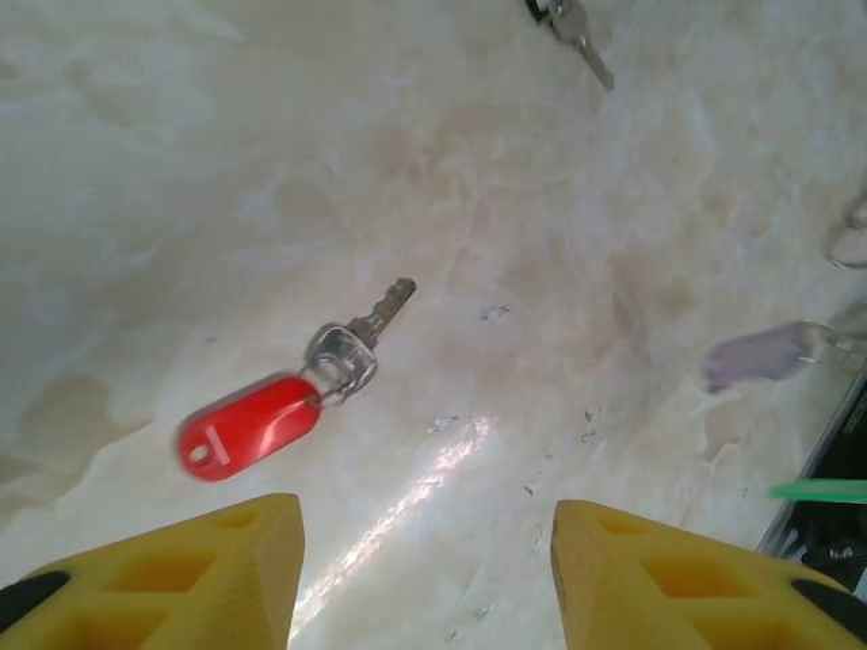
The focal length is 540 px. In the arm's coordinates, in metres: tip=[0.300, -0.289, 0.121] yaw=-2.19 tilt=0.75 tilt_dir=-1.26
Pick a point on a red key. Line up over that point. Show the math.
Red key: at (258, 420)
Going straight down, the gripper lands at: (281, 458)
Offset right in the image ≈ -0.009 m
Offset up in the image ≈ 0.013 m
Image right, in the arm's axes = (cos(yaw), sin(yaw)) = (cos(-2.19), sin(-2.19)) = (-0.580, -0.814)
Image up, in the arm's axes = (-sin(yaw), cos(yaw)) = (0.814, -0.580)
Move = offset right × image right + offset up × image up = -0.009 × (-0.580, -0.814) + 0.013 × (0.814, -0.580) = (0.016, 0.000) m
Target = tip + move = (0.300, -0.289) + (0.016, 0.000) = (0.316, -0.289) m
Distance to move = √(0.016² + 0.000²) = 0.016 m
Lined up before the move (within 0.02 m)? 0.016 < 0.02, so yes
